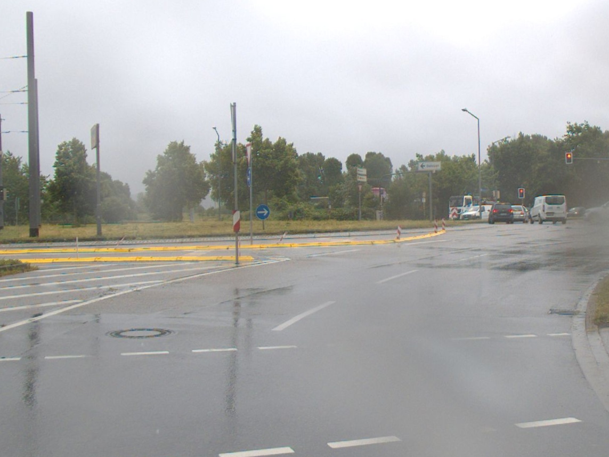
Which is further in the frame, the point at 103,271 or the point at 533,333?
the point at 103,271

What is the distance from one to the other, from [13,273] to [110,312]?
702cm

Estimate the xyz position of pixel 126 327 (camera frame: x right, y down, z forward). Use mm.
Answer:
(-2134, 1126, 10648)

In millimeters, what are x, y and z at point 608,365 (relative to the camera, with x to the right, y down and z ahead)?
(2896, 1241, 8013)

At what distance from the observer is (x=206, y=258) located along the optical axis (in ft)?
72.3

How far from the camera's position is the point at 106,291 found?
587 inches

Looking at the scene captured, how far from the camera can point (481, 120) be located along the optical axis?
44432 mm

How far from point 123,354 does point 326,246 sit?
64.4 feet

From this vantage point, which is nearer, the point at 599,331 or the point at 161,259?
the point at 599,331

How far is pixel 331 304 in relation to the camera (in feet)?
42.3

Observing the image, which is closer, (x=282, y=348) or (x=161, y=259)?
(x=282, y=348)

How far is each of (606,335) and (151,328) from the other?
5335 mm

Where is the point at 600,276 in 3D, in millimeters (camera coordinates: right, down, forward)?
(5865, 912, 16656)

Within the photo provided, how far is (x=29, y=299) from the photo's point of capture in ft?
45.5

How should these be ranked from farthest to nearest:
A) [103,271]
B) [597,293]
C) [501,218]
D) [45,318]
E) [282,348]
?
1. [501,218]
2. [103,271]
3. [597,293]
4. [45,318]
5. [282,348]

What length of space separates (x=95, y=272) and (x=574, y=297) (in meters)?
10.2

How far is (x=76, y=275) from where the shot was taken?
1819cm

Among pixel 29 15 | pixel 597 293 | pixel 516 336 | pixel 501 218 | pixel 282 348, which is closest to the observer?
pixel 282 348

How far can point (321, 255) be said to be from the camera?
76.4 ft

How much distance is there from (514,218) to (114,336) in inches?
2638

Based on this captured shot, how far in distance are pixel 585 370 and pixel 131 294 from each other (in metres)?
8.71

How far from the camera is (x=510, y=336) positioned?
9.91 metres

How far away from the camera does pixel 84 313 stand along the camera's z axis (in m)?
12.1
